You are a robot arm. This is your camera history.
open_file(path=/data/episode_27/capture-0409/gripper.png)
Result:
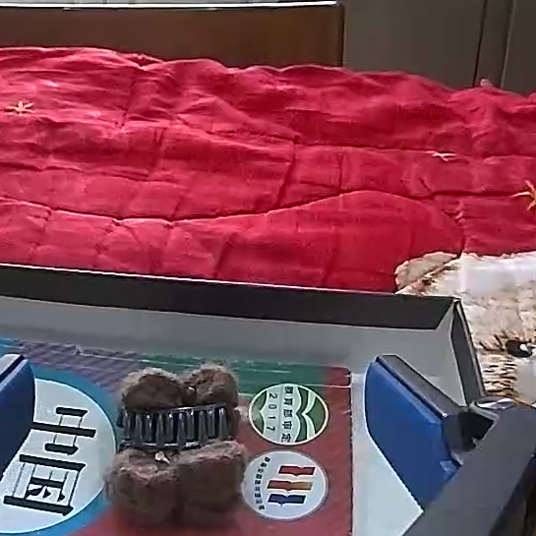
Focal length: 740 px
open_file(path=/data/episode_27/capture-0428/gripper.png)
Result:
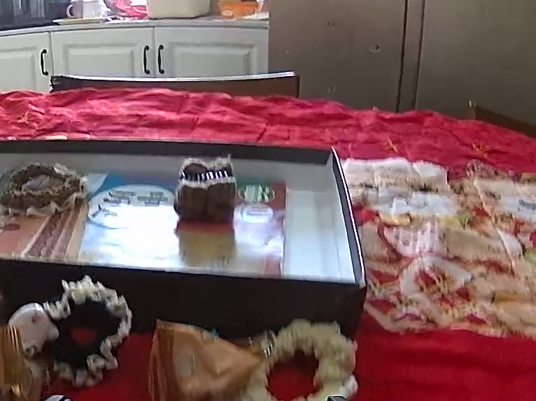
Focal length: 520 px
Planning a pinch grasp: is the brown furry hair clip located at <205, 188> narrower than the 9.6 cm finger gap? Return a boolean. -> true
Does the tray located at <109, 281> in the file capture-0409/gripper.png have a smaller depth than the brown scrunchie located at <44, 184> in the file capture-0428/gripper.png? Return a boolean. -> true
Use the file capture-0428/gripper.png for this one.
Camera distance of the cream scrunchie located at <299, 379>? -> 24.6 cm
